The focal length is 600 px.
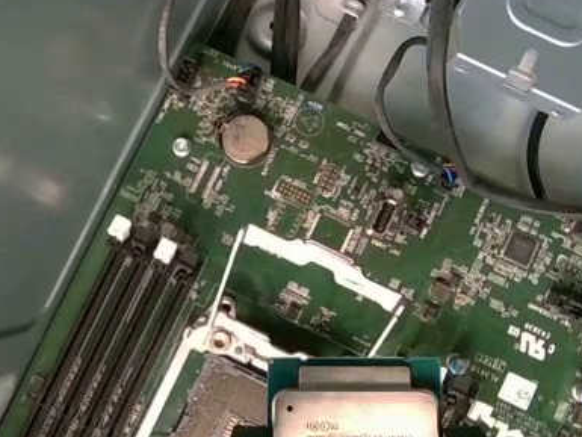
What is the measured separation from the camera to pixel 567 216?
0.241m

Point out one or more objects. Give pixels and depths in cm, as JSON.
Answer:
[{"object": "coin battery", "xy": [245, 138], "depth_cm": 24.7}, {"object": "green motherboard", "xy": [537, 277], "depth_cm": 24.4}, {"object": "cpu cover", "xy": [327, 263], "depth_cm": 24.8}]

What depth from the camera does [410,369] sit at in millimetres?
155

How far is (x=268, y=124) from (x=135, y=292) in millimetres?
89

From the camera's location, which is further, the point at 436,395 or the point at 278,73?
the point at 278,73

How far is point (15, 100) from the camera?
16.0cm

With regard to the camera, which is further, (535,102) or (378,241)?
(378,241)

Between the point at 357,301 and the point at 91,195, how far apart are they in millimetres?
115

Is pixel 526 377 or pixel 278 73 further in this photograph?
pixel 278 73

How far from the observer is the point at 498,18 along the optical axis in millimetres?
168

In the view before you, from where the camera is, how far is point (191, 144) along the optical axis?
0.831 feet

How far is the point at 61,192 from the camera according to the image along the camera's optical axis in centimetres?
21.2

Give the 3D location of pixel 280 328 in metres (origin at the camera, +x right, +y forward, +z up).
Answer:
(-0.004, 0.248, -0.045)

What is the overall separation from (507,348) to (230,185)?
0.132 metres

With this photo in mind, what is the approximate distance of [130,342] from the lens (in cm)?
24.8

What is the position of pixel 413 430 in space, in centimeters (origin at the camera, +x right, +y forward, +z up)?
(3.0, 14.8, -5.2)

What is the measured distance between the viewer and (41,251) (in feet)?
0.720

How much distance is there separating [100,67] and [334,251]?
0.115 m
